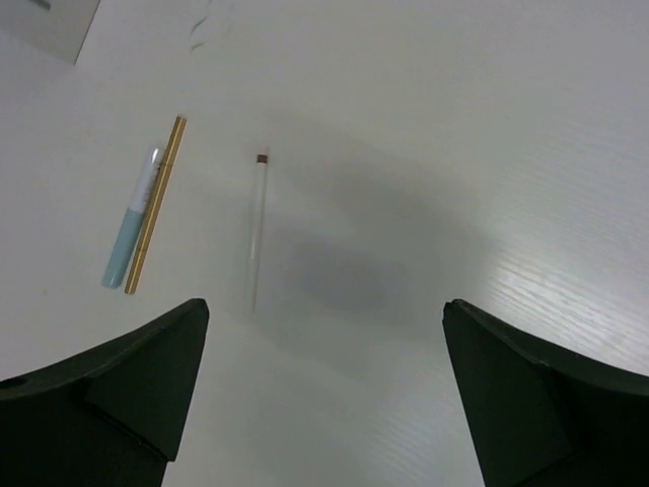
> As the camera sees it, are both 'the gripper isn't right of the thin silvery stick at [259, 228]' and 'the thin silvery stick at [259, 228] isn't left of the gripper' true?
No.
> Taking x to grow rightward, would the offset dx = x_object - x_centre for the pale blue stick at [130, 236] be negative or positive?
Negative.
> Suppose a hand presses on the camera-view right side of the tan stick at [157, 208] and shoves it sideways; will the tan stick at [157, 208] go away from the gripper or toward the gripper?
Away from the gripper.
> A horizontal scan of the image sees the thin silvery stick at [259, 228] before the pale blue stick at [130, 236]. At which edge, left or right, does the scan finish?
Left.
